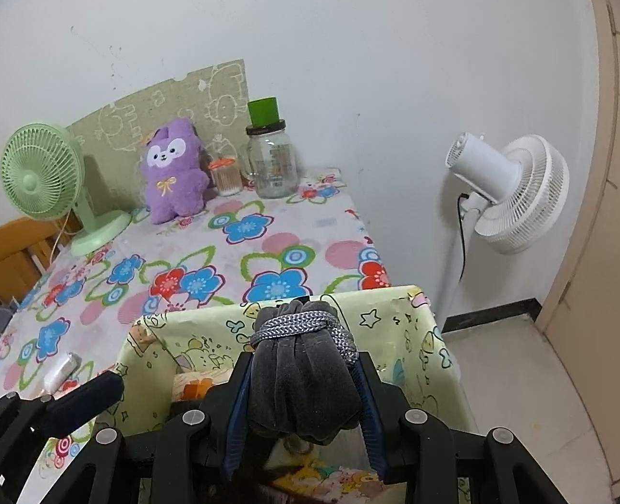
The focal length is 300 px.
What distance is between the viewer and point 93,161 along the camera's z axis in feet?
1.875

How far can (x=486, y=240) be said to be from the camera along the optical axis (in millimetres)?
559

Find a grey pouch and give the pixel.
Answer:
(302, 380)

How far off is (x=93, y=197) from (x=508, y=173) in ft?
3.203

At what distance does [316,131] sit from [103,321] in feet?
1.784

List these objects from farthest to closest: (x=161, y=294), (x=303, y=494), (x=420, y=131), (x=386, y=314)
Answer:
(x=420, y=131) → (x=161, y=294) → (x=386, y=314) → (x=303, y=494)

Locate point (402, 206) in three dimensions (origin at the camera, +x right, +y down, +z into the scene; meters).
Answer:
(0.235, -0.121, 0.729)

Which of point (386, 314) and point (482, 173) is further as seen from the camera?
point (482, 173)

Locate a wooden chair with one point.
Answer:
(4, 255)

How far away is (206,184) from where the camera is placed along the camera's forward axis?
55.6 cm

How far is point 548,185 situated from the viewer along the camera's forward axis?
401mm

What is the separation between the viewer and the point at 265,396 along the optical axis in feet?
0.295

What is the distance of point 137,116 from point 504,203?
814 mm

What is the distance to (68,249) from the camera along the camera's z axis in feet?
1.806

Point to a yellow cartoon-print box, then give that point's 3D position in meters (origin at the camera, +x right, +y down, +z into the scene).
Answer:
(431, 341), at (0.064, 0.045, 0.140)

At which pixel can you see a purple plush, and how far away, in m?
[174,175], 0.515 m

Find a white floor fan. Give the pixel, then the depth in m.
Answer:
(508, 192), 0.501 m

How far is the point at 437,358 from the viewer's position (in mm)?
131

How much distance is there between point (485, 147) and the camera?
19.28 inches

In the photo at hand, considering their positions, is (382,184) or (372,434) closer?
(372,434)

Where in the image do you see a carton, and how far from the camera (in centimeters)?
[321,500], 9.2 centimeters

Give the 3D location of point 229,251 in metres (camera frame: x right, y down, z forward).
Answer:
(-0.115, -0.002, 0.413)
